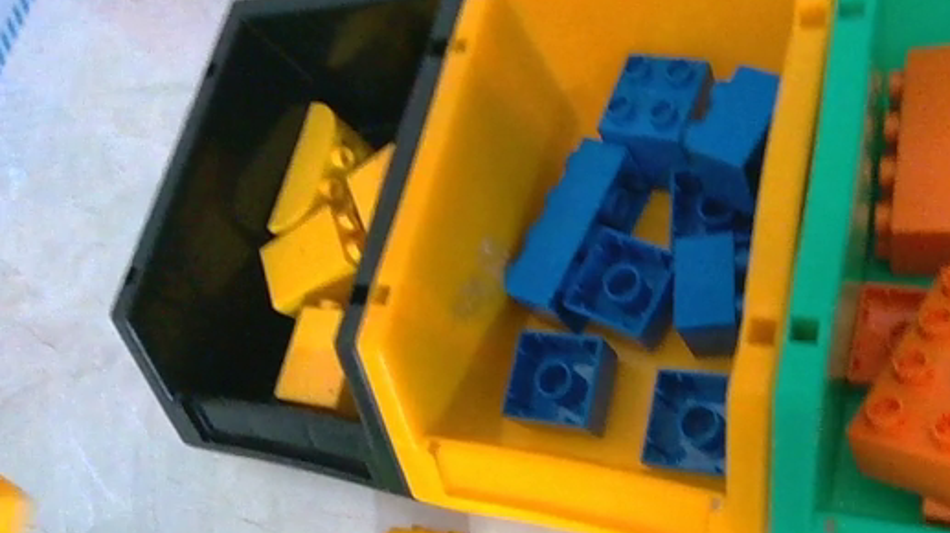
Tell me the distance between the camera and the blue brick at pixel (561, 374). Answer in cm.
25.4 cm

To grasp the blue brick at pixel (561, 374), what opening width is needed? Answer in cm.
3.5 cm

Depth of the yellow-orange bin from the viewer? Answer in cm.
25.1 cm

